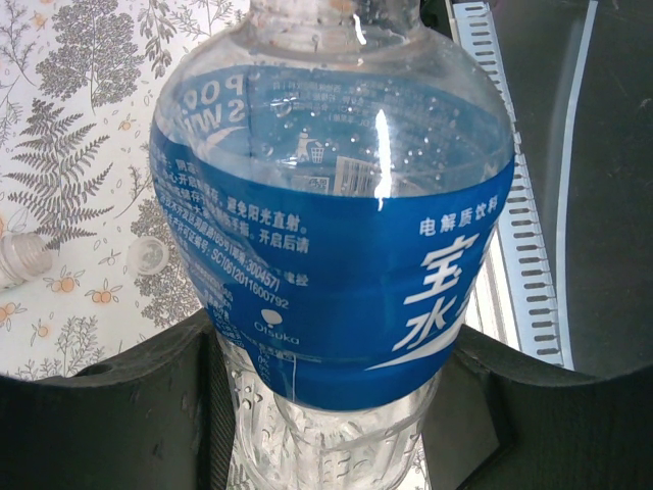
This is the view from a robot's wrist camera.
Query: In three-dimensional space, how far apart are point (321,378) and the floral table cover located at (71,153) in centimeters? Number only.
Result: 40.2
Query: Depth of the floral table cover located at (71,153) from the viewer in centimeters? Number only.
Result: 37.5
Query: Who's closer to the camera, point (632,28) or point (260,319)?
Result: point (260,319)
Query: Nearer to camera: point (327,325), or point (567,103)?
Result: point (327,325)
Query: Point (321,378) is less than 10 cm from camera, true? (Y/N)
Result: Y.
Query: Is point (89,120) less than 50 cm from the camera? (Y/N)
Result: Y.
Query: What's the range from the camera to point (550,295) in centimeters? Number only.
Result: 33.7
